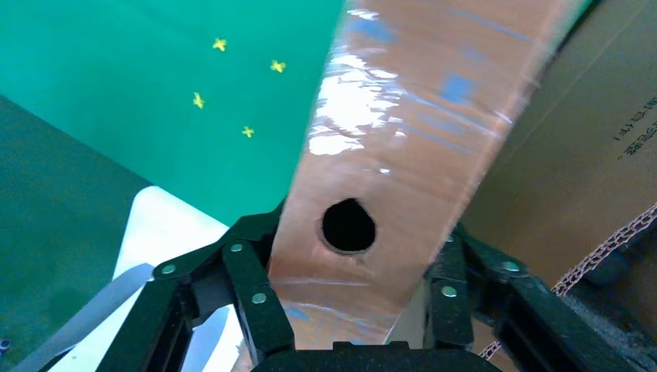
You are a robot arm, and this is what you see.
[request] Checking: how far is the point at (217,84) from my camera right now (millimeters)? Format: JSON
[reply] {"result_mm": 331}
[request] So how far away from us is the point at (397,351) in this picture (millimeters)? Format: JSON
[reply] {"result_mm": 71}
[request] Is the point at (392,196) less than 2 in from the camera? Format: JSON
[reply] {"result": false}
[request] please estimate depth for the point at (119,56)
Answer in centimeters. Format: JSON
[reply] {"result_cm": 33.8}
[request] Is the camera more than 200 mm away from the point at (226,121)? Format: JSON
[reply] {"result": true}
